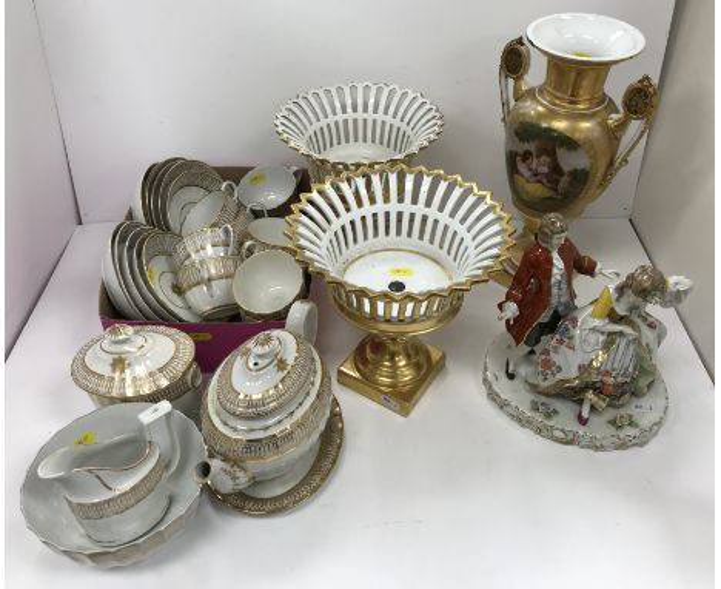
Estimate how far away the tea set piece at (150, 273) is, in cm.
96.3
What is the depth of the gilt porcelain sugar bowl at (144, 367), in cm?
82.9
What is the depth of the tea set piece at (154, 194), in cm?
110.7
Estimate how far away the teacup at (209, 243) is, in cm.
102.3
